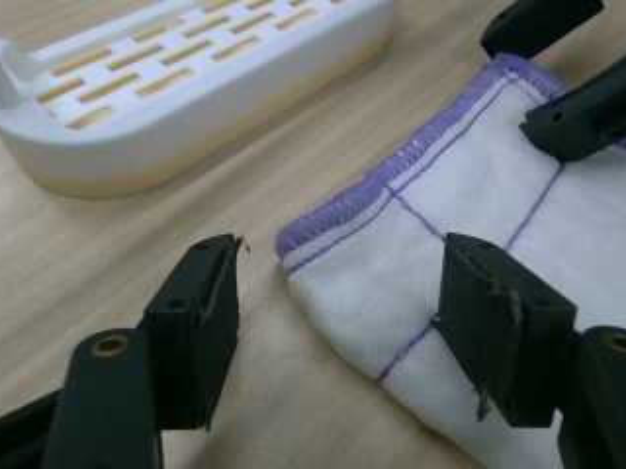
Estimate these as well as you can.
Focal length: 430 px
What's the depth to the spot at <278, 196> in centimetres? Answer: Around 13.7 centimetres.
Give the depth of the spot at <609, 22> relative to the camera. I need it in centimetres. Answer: Around 21.3 centimetres.
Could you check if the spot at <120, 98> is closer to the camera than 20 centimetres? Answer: Yes.
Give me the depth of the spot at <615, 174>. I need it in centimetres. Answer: Around 14.8 centimetres.
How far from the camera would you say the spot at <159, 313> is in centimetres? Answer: Around 6.6 centimetres.
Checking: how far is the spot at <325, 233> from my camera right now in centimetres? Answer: Around 12.1 centimetres.
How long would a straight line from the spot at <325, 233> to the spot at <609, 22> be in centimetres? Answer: Around 20.2 centimetres.
